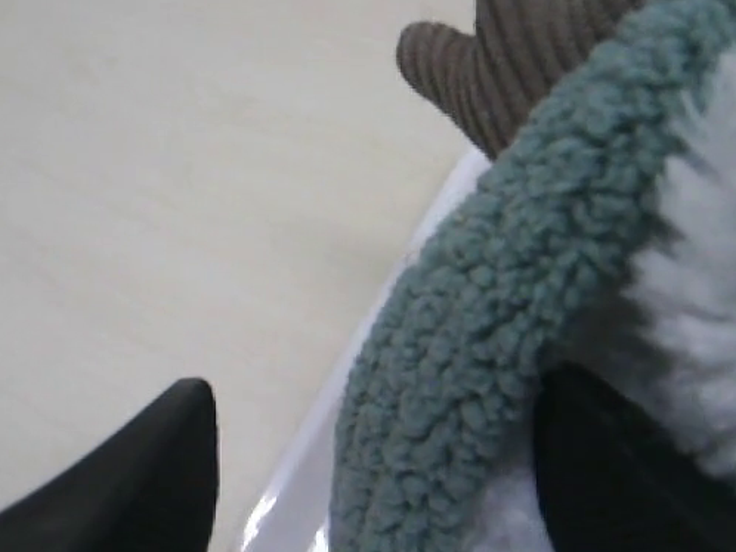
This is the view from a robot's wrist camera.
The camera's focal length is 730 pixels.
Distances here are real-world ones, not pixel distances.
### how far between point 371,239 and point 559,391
15.8 cm

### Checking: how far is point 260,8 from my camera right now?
33.5 cm

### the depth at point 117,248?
27.4 cm

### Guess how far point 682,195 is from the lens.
8.7 cm

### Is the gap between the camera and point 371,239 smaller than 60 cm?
yes

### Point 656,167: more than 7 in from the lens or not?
no

